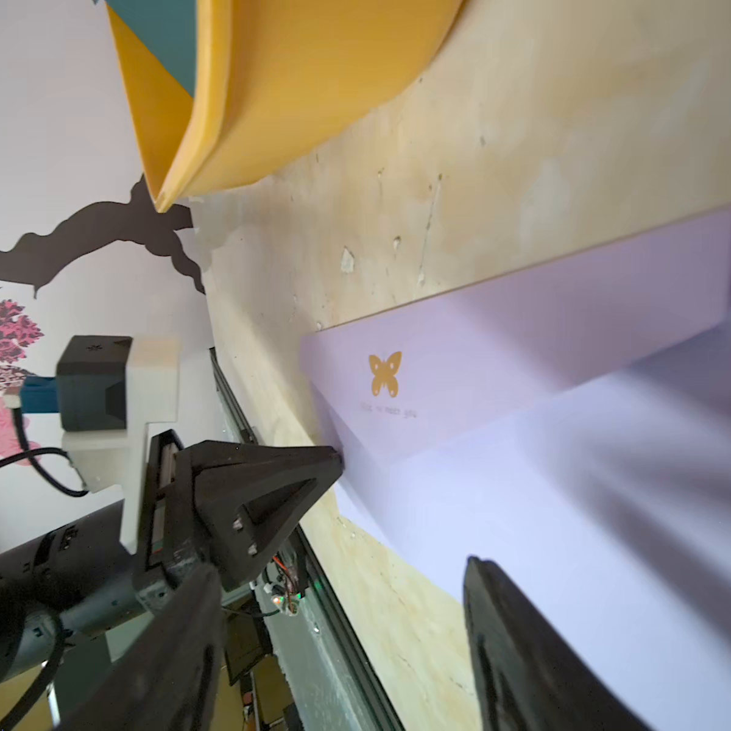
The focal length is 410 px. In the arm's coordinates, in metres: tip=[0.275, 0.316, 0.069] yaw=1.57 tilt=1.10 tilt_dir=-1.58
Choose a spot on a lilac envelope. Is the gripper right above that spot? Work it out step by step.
Lilac envelope: at (571, 445)
Going straight down, the gripper lands at: (521, 498)
Offset right in the image: about 0.009 m
Offset up in the image: about 0.025 m
Image right, in the arm's axes = (cos(yaw), sin(yaw)) = (cos(1.57), sin(1.57)) = (0.001, 1.000)
Image up, in the arm's axes = (-sin(yaw), cos(yaw)) = (-1.000, 0.001)
Move = offset right * image right + offset up * image up = 0.009 * (0.001, 1.000) + 0.025 * (-1.000, 0.001) = (-0.025, 0.009) m
Target = tip + move = (0.275, 0.316) + (-0.025, 0.009) = (0.250, 0.325) m
Distance to move = sqrt((-0.025)^2 + 0.009^2) = 0.027 m
Lined up (within 0.02 m)? 0.027 >= 0.02, so no
